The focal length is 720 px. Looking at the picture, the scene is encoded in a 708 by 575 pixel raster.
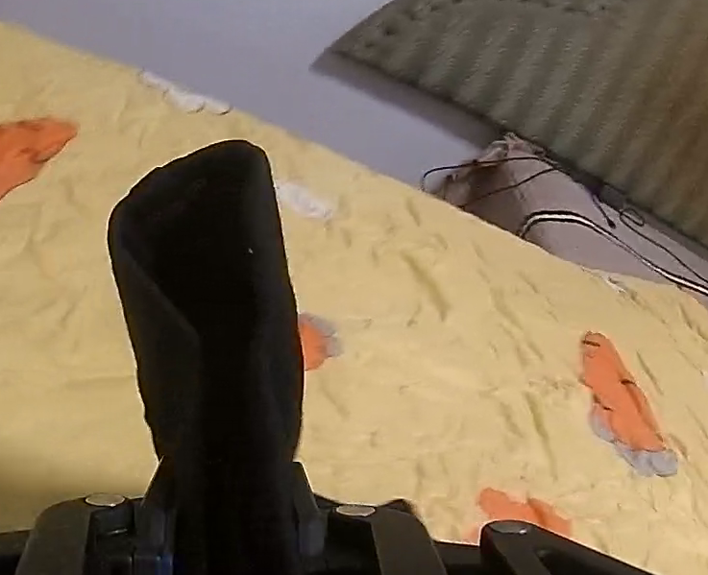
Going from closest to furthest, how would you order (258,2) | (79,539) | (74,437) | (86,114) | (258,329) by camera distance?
(79,539) → (258,329) → (74,437) → (86,114) → (258,2)

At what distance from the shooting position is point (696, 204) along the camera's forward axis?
4.901 ft

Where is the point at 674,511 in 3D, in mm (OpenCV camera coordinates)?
(267, 177, 524)

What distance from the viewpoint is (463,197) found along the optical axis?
1.368 metres

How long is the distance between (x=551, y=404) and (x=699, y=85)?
109.6 centimetres

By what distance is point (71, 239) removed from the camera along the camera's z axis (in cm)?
43.9

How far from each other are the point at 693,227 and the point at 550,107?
1.516 feet

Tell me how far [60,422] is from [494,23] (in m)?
1.222

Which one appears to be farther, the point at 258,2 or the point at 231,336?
the point at 258,2

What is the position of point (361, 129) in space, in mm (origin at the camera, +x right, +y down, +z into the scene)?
(20, -324, 1449)

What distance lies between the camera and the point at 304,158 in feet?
2.427

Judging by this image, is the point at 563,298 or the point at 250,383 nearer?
the point at 250,383

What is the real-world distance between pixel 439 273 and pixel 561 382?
0.150 meters

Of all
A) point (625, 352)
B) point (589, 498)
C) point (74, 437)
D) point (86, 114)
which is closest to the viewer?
point (74, 437)

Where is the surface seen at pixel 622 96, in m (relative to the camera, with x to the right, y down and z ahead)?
(0.560, -0.387, 1.364)

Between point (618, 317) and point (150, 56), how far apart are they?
1.049 metres

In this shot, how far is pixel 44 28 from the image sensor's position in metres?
1.328

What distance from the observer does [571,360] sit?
647mm

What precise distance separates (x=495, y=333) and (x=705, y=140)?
1.088m

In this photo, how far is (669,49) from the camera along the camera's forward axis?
1303 mm

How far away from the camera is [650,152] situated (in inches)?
56.31

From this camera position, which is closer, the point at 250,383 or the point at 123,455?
the point at 250,383

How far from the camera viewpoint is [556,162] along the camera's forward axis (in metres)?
1.444
